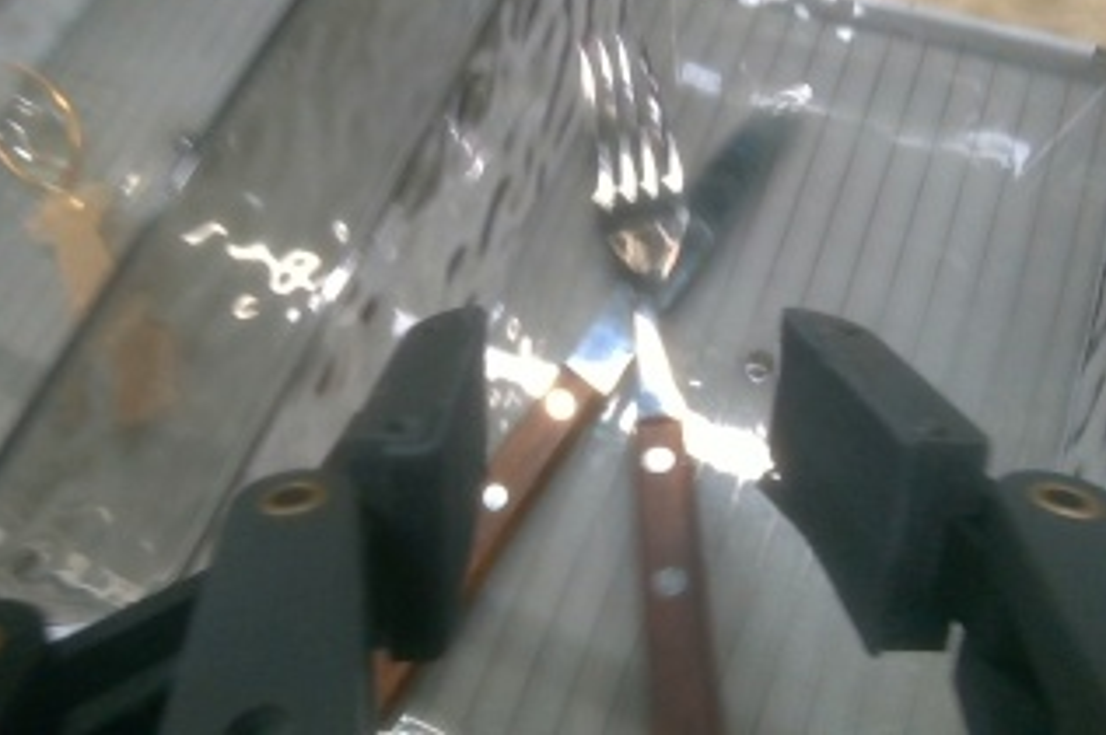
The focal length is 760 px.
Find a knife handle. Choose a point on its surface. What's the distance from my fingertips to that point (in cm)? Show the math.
Where the fingertips would meet: at (622, 374), depth ≈ 11.2 cm
Knife handle: at (673, 582), depth ≈ 17.1 cm
Ahead = object depth - fingertip depth = 17.1 - 11.2 = 5.9 cm
Right of the fingertips ≈ 1.6 cm
Down from the fingertips ≈ 5.1 cm
Total distance = sqrt(ahead^2 + right^2 + down^2) = sqrt(5.9^2 + 1.6^2 + 5.1^2) = 8.0 cm
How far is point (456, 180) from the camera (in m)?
0.167
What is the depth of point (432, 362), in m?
0.090
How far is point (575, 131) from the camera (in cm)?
22.5
